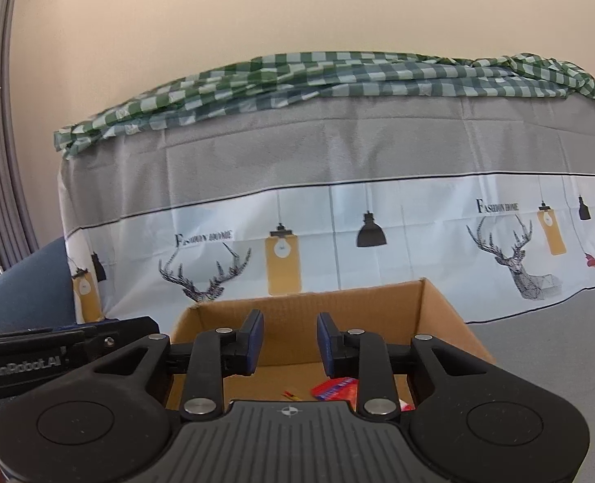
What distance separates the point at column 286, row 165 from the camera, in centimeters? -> 55.8
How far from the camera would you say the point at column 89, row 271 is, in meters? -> 0.507
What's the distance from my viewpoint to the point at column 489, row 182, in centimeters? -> 54.2
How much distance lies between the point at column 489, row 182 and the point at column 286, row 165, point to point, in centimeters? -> 42.5
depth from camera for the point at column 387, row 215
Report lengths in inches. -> 21.9
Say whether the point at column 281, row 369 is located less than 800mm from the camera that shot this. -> yes
